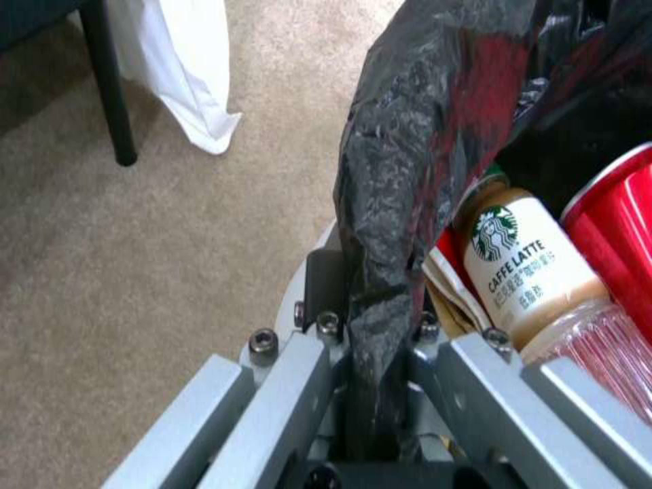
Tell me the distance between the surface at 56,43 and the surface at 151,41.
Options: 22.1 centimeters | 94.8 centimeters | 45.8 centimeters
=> 22.1 centimeters
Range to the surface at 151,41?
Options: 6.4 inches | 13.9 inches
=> 13.9 inches
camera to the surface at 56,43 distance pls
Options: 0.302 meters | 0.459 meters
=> 0.459 meters
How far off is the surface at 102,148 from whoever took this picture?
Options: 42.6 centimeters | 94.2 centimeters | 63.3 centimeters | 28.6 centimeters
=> 42.6 centimeters
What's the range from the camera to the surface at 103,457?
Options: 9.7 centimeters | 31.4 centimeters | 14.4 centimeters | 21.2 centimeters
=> 31.4 centimeters
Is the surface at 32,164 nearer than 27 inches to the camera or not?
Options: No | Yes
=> Yes
